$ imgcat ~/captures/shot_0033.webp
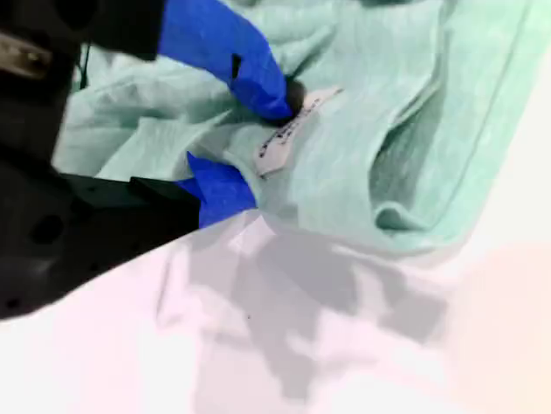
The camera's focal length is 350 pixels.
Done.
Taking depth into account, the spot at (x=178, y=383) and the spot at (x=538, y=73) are 17.2 centimetres apart.
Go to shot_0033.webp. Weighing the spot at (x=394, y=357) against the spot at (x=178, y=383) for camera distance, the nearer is the spot at (x=394, y=357).
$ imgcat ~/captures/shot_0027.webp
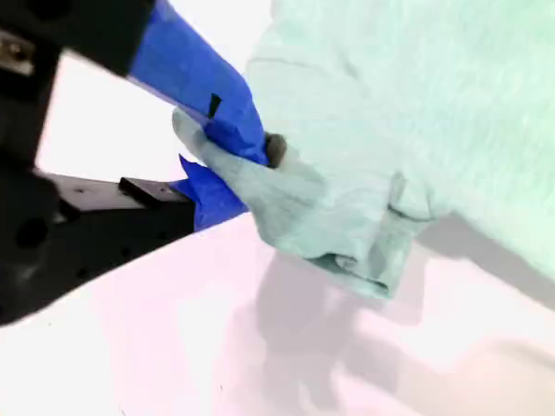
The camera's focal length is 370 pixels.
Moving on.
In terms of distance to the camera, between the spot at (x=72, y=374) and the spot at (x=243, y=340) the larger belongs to the spot at (x=72, y=374).
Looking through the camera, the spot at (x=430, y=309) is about 12.9 centimetres away.
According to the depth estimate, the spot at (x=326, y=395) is 14.9 centimetres from the camera.
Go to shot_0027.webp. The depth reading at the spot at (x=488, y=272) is 12.0 centimetres.
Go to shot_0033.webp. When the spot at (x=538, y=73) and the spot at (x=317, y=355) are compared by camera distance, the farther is the spot at (x=317, y=355).
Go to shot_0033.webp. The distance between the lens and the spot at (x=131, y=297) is 18.1 centimetres.
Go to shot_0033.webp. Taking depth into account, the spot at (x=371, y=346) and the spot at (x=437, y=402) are 2.1 centimetres apart.
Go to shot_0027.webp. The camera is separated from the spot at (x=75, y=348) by 23.5 centimetres.
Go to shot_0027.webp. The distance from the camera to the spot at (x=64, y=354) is 24.0 centimetres.
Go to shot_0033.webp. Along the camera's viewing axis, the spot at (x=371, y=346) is 10.2 centimetres out.
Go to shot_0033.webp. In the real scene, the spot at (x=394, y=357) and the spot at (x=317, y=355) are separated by 2.6 centimetres, point to point.
